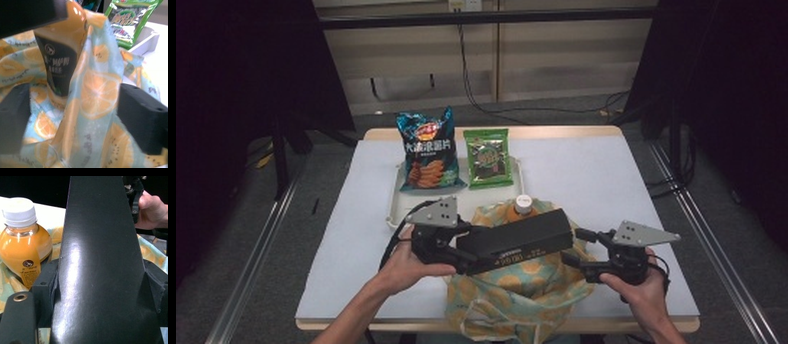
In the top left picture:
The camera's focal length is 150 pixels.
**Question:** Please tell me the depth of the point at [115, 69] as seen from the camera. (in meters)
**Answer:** 0.137

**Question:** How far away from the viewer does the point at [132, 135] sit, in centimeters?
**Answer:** 8.7

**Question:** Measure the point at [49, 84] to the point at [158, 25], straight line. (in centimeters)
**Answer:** 43.6

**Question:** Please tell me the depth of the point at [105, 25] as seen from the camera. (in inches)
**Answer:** 6.0

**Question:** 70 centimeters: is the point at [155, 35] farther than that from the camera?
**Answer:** no

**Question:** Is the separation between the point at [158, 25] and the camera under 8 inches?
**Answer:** no

